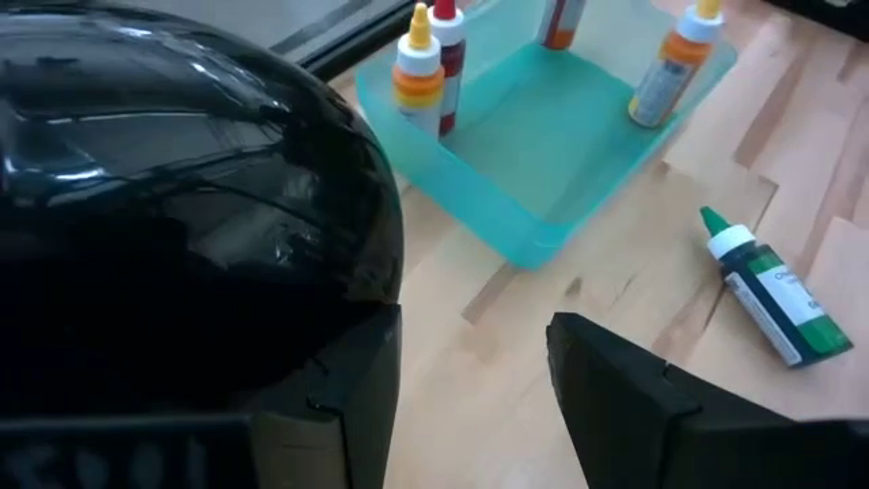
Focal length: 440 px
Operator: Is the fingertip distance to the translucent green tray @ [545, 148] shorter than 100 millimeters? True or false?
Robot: False
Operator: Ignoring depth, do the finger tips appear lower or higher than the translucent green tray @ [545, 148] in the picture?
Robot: Lower
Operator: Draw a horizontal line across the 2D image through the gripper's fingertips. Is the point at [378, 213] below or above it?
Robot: Above
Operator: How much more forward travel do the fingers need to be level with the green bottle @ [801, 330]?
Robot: About 134 millimeters
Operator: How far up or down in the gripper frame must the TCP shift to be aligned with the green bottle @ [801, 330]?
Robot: Down: 80 millimeters
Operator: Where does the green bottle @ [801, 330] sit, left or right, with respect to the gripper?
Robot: Right
